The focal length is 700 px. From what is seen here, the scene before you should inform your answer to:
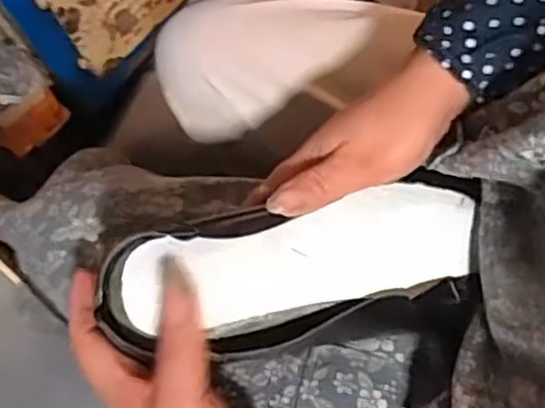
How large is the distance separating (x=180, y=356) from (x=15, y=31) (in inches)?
28.61

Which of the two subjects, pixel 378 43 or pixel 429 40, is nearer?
pixel 429 40

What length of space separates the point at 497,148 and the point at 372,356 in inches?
6.15

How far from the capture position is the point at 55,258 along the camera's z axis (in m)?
0.466

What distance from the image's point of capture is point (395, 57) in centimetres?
49.9

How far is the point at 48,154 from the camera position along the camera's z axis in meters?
1.249

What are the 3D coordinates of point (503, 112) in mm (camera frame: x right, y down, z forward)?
(129, -51, 388)

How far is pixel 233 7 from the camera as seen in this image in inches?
22.07

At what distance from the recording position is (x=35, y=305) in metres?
0.500

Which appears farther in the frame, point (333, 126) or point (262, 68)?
point (262, 68)

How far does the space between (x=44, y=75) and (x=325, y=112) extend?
58.6 cm

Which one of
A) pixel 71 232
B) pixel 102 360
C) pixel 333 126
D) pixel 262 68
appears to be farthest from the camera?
pixel 262 68

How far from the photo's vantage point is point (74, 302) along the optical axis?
0.398m

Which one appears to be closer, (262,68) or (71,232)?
(71,232)

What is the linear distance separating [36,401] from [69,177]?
0.515 feet

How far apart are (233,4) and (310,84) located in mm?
99

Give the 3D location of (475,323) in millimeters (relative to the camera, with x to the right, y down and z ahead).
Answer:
(114, 67, 395)

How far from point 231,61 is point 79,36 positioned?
0.495 m

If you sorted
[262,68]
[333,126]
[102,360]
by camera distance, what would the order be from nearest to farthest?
[102,360], [333,126], [262,68]

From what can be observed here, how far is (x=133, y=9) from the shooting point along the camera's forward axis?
3.322 feet

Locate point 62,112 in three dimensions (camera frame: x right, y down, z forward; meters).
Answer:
(-0.338, -0.147, 1.120)

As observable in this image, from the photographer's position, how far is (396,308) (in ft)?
1.292

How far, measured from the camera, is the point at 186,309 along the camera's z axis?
1.169 feet
